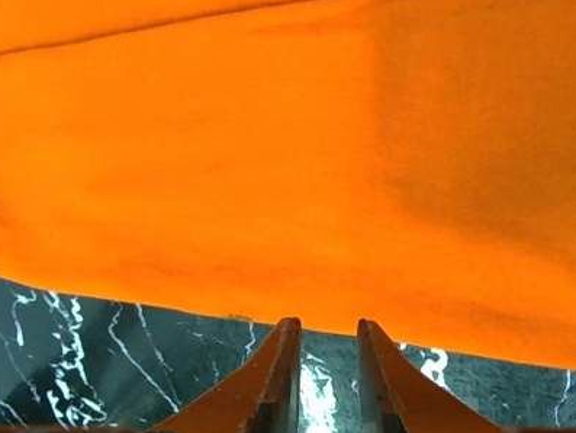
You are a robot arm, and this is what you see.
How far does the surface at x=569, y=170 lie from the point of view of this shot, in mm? It's about 148 mm away.
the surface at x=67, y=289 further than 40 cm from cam No.
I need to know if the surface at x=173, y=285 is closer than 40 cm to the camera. Yes.
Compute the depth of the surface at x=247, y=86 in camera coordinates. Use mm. 182 mm from the camera.
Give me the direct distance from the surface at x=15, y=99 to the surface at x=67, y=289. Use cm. Estimated: 8.6 cm.
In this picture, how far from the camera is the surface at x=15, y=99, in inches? 9.1 in from the camera.
